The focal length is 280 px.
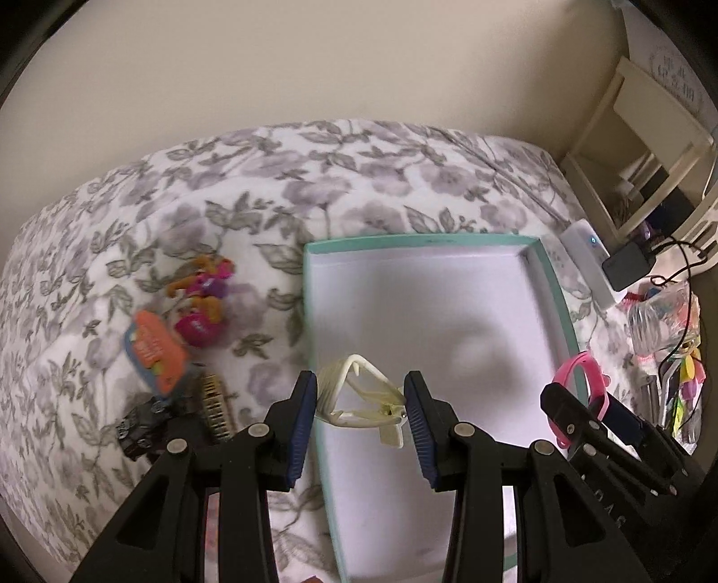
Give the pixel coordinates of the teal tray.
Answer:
(554, 287)

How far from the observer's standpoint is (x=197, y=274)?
0.20 metres

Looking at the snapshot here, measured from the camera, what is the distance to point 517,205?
284 mm

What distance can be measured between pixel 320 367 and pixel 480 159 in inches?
13.23

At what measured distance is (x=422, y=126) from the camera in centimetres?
33.0

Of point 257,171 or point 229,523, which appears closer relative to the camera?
point 229,523

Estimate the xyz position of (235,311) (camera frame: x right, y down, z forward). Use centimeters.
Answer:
(-10.4, 0.3, 21.8)

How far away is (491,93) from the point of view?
0.973 feet

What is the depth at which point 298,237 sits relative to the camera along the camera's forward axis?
0.808 feet

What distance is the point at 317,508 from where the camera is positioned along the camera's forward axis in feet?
0.54

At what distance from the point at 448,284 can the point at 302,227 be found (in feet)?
0.47

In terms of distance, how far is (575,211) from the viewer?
0.992 feet

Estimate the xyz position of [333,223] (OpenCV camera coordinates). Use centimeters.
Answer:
(-2.4, -8.1, 25.4)

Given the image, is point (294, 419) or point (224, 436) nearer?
point (294, 419)

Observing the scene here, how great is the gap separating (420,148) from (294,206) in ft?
0.61

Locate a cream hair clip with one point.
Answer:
(359, 397)

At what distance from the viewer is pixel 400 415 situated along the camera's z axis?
0.393ft

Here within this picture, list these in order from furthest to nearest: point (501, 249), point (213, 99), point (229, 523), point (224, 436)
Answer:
point (213, 99) > point (501, 249) > point (224, 436) > point (229, 523)

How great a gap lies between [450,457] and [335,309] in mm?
164

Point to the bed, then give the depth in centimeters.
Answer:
(225, 189), 26.5 centimeters
